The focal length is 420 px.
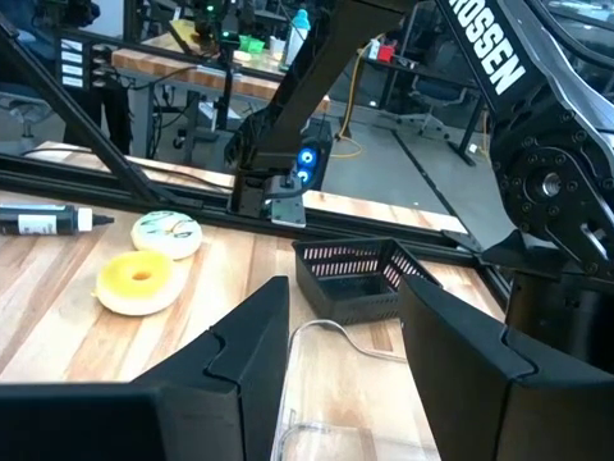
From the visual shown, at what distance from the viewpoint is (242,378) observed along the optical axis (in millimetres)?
62

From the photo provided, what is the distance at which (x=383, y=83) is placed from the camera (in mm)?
4709

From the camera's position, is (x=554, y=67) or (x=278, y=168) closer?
(x=554, y=67)

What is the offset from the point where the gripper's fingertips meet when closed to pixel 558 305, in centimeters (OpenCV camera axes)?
(11.4, 2.0, 9.6)

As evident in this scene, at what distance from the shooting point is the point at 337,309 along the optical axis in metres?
0.448

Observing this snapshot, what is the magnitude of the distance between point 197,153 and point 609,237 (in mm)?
2841

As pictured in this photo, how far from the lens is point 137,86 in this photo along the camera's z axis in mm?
1501

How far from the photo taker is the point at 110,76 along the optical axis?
1.522 m

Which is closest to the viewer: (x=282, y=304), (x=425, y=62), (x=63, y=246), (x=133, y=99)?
(x=282, y=304)

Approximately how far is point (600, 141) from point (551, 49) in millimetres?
72

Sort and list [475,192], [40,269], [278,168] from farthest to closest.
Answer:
[475,192], [278,168], [40,269]

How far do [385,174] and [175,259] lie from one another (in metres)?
3.080

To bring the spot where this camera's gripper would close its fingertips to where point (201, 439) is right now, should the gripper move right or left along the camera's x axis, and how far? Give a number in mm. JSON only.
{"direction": "left", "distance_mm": 24}

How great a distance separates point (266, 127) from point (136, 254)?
0.679ft

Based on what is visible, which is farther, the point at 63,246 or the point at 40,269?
the point at 63,246

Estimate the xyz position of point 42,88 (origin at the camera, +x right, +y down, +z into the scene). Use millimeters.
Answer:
(-314, -168, 494)

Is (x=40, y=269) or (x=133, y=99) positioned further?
(x=133, y=99)

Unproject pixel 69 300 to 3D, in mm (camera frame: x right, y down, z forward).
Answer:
(-234, 69, 413)

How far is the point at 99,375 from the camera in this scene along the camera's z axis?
348mm

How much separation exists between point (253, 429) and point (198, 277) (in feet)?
1.428

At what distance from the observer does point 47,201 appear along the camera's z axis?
55.0 cm

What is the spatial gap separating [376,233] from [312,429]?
371mm

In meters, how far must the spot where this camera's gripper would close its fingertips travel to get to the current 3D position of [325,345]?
0.343

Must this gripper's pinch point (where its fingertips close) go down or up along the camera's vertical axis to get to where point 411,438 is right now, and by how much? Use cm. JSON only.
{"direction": "down", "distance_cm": 16.3}

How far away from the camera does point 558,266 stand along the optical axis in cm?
21.0

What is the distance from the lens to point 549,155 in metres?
0.198

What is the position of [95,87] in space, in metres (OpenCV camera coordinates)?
(-0.786, -0.530, 1.545)
